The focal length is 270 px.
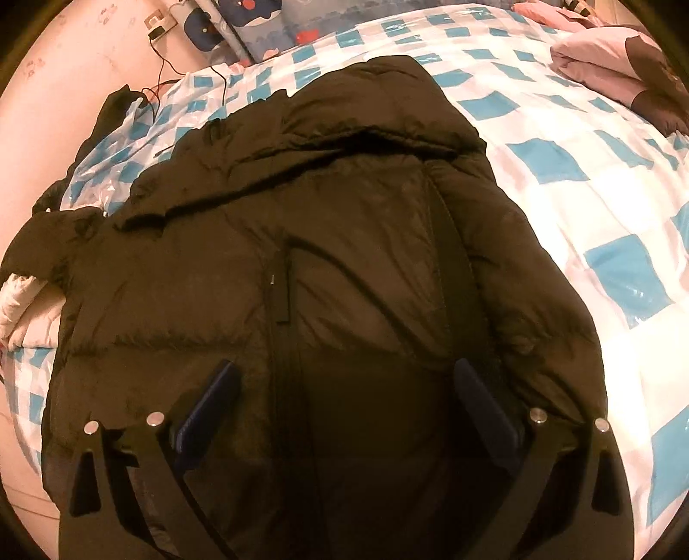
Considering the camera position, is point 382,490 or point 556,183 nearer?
point 382,490

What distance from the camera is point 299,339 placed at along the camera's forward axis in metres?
0.125

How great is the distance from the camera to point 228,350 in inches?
4.87

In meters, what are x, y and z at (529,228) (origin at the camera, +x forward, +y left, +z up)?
(0.115, -0.099, 0.032)

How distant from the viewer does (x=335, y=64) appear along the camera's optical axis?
0.402 meters

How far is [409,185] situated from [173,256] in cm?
16.6

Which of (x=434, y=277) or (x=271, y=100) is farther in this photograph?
(x=271, y=100)

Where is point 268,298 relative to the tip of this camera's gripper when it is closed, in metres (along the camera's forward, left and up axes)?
(0.001, 0.040, 0.031)

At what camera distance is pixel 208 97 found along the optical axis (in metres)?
0.500

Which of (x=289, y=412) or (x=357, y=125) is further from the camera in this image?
(x=357, y=125)

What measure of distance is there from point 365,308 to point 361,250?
2.9cm

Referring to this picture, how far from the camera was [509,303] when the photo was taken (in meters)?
0.108

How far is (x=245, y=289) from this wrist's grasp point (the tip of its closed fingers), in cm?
6.6

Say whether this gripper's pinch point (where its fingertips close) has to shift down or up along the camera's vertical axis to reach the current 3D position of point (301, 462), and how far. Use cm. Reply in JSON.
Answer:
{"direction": "down", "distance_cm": 4.2}

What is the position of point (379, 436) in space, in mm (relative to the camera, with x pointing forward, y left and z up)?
(102, -14, -65)

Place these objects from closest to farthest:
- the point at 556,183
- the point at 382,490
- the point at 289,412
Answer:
1. the point at 382,490
2. the point at 289,412
3. the point at 556,183

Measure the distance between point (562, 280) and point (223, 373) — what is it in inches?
6.19

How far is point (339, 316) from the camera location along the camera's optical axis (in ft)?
0.412

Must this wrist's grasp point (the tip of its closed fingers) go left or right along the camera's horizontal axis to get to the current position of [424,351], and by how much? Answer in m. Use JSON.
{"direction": "right", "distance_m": 0.035}

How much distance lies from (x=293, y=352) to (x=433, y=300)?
72 mm

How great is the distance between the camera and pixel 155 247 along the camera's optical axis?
182mm

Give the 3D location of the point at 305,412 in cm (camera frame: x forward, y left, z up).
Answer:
(11.1, 1.9, -5.7)

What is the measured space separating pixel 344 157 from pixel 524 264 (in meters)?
0.131

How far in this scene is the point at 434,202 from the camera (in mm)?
144

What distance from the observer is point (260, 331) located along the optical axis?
12.4 centimetres

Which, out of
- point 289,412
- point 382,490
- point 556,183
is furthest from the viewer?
point 556,183
